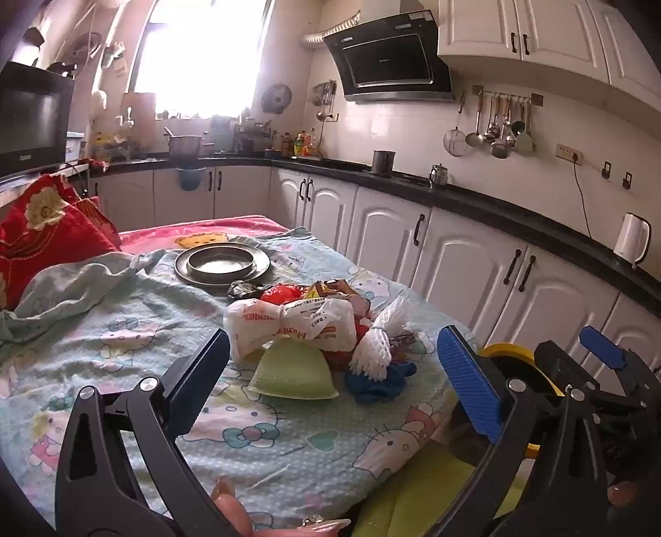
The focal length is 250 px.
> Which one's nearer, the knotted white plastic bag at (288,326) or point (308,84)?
knotted white plastic bag at (288,326)
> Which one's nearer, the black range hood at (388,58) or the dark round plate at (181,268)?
dark round plate
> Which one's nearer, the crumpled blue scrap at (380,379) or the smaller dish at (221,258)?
crumpled blue scrap
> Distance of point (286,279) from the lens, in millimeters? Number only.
482
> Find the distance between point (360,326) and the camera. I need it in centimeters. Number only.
33.6
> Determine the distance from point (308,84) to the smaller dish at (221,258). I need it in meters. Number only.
2.369
